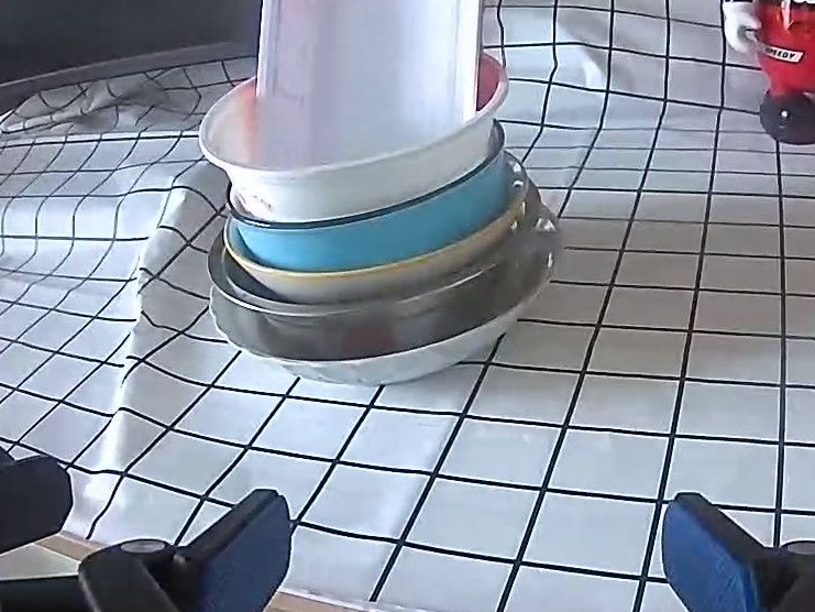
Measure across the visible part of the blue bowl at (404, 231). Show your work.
True size ≈ 12.6 cm
Edges: (248, 255), (512, 174)
Size in pixels = √((512 − 248)² + (255 − 174)²) = 276 px
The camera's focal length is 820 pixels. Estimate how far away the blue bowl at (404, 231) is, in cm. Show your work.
Distance = focal length × true size ÷ size in pixels = 820 × 12.6 ÷ 276 = 37.4 cm
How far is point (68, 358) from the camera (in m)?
0.46
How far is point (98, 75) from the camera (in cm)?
72.1
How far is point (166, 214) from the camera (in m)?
0.54
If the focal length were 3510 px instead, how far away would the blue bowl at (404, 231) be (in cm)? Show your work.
Distance = focal length × true size ÷ size in pixels = 3510 × 12.6 ÷ 276 = 160.2 cm
